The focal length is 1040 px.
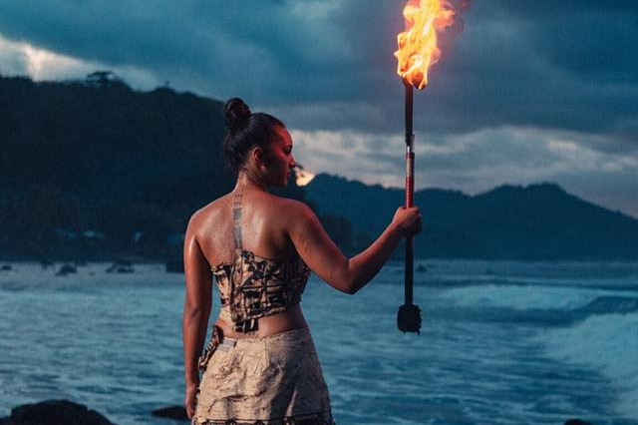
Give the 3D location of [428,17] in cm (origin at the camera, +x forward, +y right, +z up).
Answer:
(370, 39, 69)

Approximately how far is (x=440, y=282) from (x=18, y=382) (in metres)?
62.6

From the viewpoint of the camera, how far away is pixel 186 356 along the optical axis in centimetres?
366

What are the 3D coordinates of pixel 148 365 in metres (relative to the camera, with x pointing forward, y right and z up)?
(15.63, -2.56, -2.29)

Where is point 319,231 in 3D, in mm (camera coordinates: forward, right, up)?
(3262, 2, -61)

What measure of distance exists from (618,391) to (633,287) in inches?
2085

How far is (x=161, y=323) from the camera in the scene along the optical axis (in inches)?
971

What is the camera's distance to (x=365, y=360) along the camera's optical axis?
1778 centimetres

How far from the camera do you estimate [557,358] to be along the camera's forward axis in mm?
21453

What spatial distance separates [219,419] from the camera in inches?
136

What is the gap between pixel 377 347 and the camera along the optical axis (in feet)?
67.1

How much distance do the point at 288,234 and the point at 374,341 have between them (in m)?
18.7

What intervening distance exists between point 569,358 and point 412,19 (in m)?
19.1

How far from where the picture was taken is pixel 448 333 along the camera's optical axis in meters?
25.8

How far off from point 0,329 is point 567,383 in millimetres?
11305

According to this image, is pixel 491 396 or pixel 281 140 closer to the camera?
pixel 281 140

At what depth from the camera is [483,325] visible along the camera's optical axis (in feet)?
98.8

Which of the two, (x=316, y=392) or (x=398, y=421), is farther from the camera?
(x=398, y=421)

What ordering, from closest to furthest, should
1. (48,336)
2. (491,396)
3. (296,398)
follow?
(296,398)
(491,396)
(48,336)

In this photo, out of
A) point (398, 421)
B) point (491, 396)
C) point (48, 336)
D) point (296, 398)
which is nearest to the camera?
point (296, 398)

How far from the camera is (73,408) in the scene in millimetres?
9000

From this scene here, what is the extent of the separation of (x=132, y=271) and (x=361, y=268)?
65.8 meters

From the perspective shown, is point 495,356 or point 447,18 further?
point 495,356
